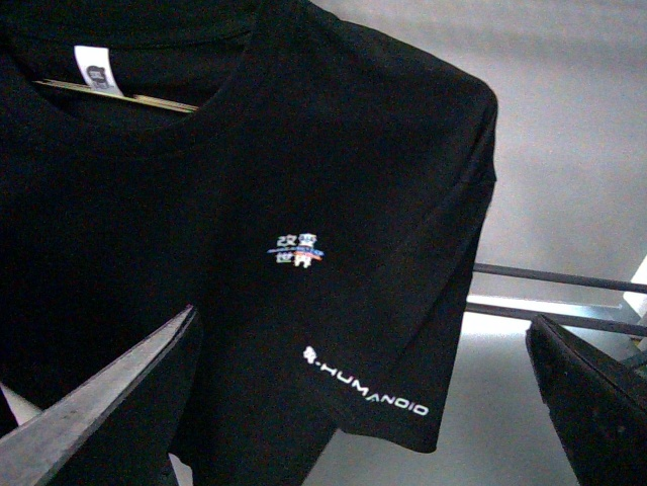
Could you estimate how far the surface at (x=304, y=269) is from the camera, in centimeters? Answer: 30.4 cm
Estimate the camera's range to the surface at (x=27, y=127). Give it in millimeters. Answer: 219 mm
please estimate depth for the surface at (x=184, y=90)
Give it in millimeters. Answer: 222 mm
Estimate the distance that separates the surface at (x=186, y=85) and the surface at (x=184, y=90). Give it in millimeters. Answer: 3 mm
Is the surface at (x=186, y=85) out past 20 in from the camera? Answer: no
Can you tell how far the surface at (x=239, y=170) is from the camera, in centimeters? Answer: 24.0 cm
